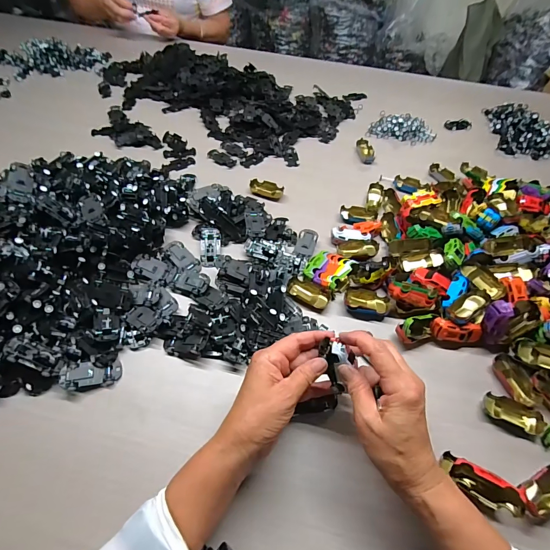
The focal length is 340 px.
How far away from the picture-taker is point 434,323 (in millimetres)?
446

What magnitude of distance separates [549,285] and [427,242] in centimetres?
17.3

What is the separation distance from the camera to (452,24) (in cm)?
197.6

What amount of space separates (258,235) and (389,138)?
1.438 feet

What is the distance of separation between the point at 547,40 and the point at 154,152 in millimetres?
2175

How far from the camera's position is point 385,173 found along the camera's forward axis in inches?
26.82

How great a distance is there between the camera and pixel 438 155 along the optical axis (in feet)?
2.353

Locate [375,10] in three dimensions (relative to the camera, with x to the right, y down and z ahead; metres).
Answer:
(0.551, -1.452, 1.836)

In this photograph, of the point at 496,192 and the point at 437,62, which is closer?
the point at 496,192

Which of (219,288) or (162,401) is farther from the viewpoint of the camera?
(219,288)

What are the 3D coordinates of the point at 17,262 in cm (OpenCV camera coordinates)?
(-32.4, -1.6, 42.1)

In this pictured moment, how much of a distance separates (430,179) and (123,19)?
0.963 meters

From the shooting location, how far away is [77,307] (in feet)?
1.420

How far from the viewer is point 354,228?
544 millimetres

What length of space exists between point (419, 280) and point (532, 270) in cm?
17.0

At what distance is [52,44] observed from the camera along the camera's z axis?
94.5 cm

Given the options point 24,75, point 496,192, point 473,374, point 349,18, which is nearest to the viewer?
point 473,374

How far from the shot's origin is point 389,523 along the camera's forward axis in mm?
327

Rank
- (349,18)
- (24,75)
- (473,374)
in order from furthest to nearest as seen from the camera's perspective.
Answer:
1. (349,18)
2. (24,75)
3. (473,374)

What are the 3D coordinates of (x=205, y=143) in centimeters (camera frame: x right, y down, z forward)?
(-14.8, -28.0, 71.3)

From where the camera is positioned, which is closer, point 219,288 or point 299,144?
point 219,288

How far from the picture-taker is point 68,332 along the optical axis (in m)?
0.430

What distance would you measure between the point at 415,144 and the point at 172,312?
25.18 inches
